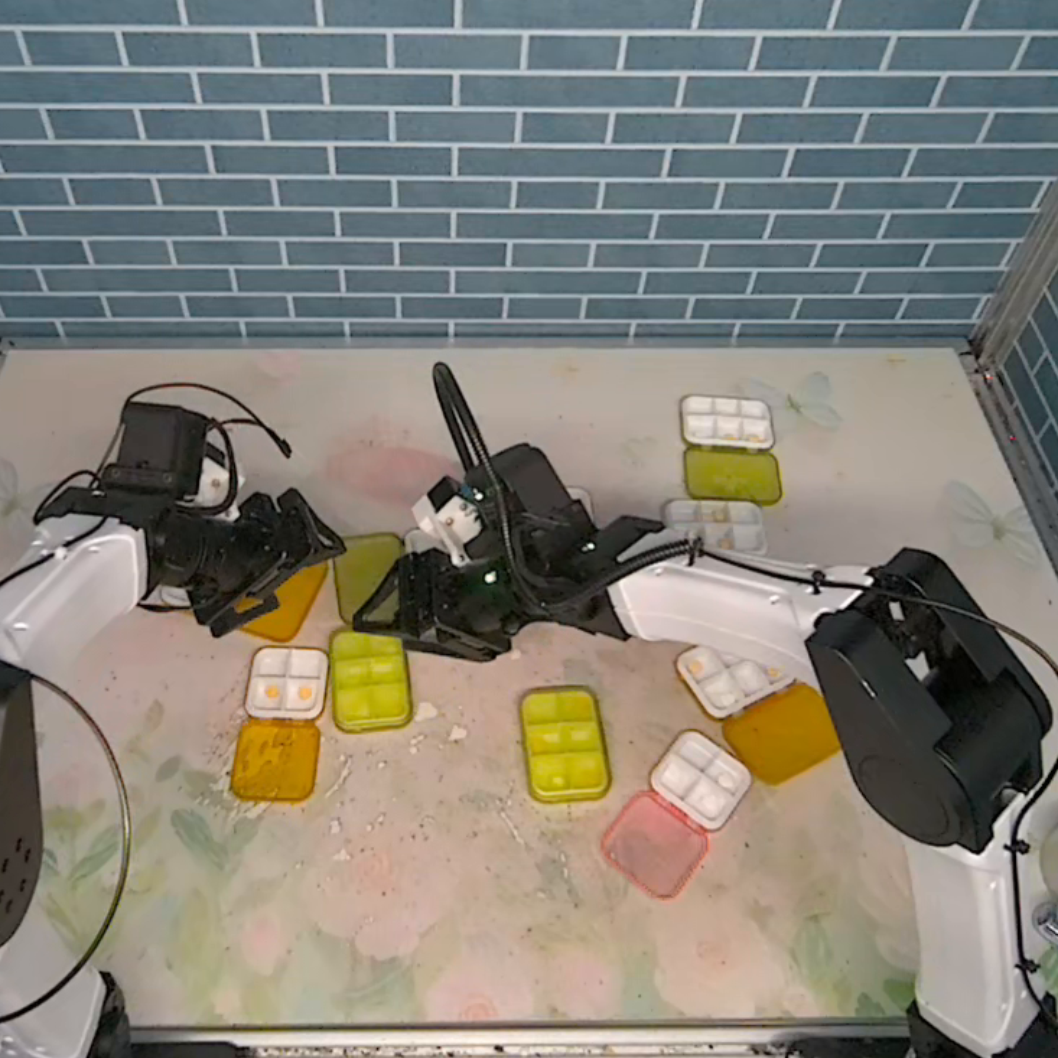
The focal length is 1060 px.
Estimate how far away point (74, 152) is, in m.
1.075
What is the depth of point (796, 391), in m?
1.198
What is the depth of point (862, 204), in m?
1.118
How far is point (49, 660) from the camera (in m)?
0.555
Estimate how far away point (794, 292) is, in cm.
122.1
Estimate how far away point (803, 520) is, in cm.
108.0
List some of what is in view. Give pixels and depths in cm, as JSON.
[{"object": "pink pillbox", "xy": [700, 783], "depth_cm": 89.8}]
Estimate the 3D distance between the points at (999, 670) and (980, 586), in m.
0.542
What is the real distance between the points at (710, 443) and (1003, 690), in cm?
59.8
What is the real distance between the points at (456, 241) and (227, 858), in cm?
65.8
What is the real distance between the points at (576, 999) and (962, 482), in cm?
66.6
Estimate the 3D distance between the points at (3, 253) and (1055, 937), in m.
1.181
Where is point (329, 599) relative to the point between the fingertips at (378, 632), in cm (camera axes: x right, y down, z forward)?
-5.3, -1.3, 10.1
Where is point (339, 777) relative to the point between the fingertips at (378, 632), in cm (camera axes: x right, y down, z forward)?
-3.3, 12.2, -0.6
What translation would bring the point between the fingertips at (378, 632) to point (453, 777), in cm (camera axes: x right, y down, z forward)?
6.5, 12.4, -0.1
